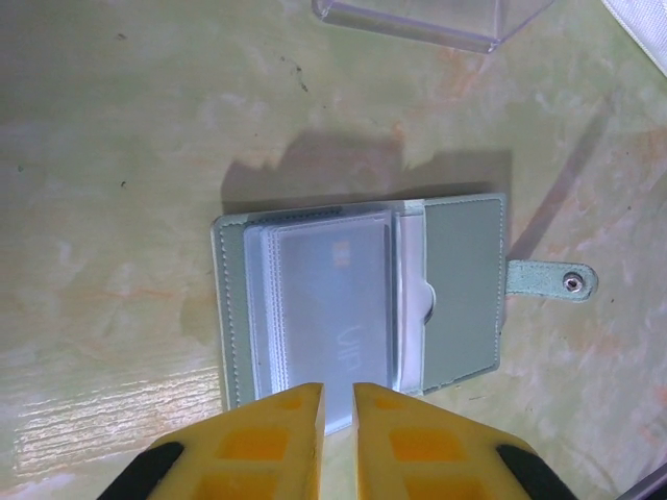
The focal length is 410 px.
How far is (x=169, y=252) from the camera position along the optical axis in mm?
150

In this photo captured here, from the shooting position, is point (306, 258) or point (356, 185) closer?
point (306, 258)

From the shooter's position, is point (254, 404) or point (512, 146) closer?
point (254, 404)

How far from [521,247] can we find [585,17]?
145mm

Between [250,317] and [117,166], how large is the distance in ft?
0.236

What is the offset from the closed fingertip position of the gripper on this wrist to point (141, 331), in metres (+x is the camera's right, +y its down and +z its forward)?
(-0.072, 0.000, 0.054)

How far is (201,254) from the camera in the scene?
0.156 m

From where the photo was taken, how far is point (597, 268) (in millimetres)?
296

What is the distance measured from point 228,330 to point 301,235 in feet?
0.153

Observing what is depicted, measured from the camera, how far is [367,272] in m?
0.180

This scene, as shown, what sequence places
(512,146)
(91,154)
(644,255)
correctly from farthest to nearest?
1. (644,255)
2. (512,146)
3. (91,154)

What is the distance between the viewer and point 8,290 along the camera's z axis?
0.420 feet

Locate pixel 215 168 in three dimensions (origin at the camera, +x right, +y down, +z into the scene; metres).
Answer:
(-0.045, -0.031, 0.154)

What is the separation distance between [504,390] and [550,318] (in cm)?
5.9

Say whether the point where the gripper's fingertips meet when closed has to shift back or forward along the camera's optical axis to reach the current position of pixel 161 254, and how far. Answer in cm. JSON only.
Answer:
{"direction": "forward", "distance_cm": 5.4}

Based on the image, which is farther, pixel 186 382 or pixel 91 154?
pixel 186 382

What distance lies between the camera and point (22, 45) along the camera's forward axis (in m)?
0.121

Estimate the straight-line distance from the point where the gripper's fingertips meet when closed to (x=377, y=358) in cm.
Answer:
10.0

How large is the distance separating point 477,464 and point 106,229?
133 millimetres

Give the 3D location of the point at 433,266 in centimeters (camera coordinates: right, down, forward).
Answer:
(5.0, 0.8, 20.4)

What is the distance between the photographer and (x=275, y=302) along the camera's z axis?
161mm

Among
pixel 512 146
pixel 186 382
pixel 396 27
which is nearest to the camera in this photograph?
pixel 186 382

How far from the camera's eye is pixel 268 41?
156 mm

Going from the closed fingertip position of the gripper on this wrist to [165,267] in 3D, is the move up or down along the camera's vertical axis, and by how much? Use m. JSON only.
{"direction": "up", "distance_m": 0.023}

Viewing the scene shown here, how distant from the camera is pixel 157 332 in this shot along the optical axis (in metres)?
0.152

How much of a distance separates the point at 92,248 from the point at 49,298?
0.068 ft

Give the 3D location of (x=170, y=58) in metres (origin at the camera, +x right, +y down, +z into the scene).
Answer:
(-0.057, -0.066, 0.141)
